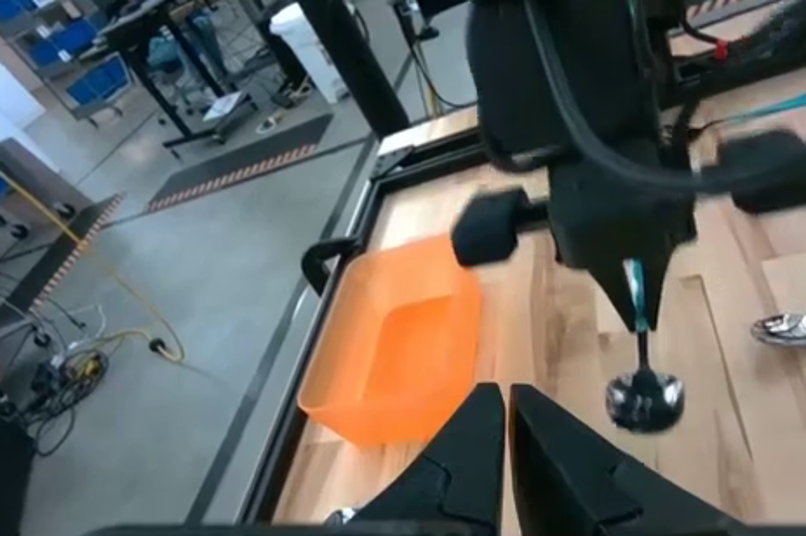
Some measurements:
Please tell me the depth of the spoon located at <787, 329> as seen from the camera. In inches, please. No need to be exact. 15
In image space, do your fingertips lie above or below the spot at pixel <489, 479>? above
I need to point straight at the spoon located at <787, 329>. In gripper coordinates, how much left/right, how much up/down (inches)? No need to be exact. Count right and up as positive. 8, -3
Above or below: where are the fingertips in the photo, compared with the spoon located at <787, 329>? below
